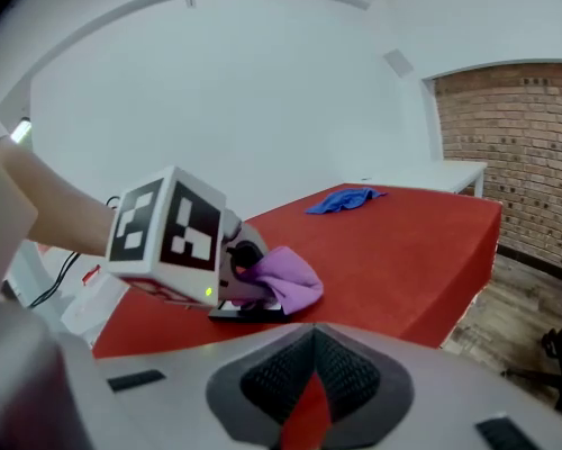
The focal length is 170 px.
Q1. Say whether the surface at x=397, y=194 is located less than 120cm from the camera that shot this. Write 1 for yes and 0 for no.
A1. 1

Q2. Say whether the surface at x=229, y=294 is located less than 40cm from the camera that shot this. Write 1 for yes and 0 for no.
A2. 1

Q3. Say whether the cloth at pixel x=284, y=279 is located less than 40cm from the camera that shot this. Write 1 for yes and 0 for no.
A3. 1

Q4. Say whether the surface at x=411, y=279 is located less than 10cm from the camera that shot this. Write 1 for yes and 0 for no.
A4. 0

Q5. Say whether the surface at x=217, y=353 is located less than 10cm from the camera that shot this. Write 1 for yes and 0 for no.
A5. 1

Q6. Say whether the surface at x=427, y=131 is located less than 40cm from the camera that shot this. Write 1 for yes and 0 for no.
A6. 0

